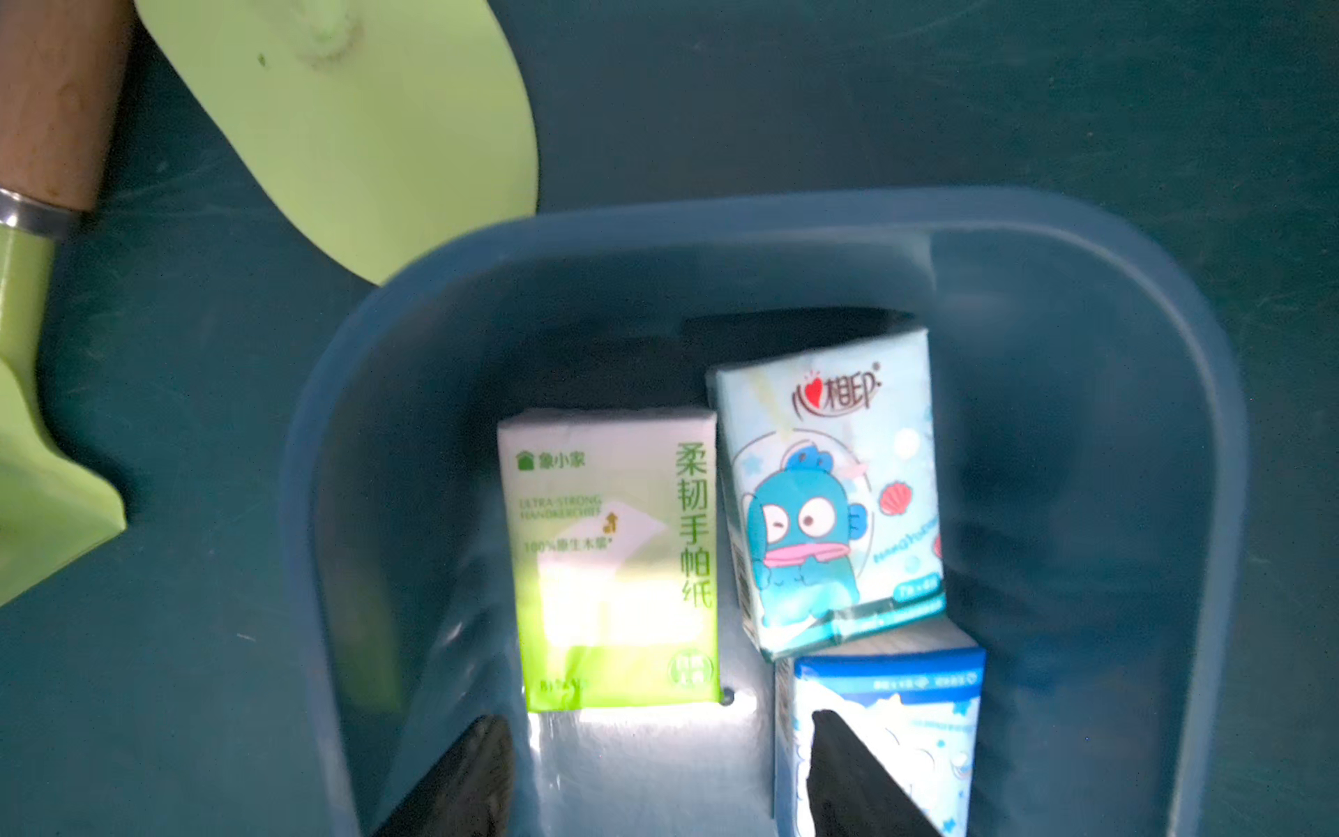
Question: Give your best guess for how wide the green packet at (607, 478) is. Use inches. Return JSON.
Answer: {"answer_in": 2.0}

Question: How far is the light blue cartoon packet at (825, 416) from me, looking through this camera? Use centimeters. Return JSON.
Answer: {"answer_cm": 11.3}

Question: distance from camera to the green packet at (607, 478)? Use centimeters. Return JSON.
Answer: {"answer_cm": 11.5}

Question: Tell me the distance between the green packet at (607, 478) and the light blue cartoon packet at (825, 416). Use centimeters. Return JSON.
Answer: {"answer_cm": 5.5}

